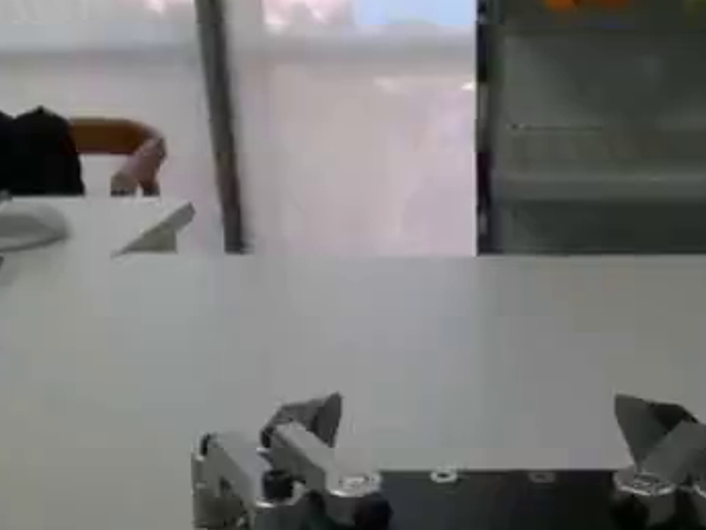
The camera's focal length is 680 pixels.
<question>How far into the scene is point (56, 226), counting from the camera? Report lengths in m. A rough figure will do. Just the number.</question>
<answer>0.75</answer>
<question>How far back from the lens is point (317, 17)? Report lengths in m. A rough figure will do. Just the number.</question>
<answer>1.70</answer>
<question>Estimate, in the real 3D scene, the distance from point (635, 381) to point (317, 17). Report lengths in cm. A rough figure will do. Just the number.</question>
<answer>150</answer>
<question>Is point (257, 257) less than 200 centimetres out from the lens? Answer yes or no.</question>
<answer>yes</answer>
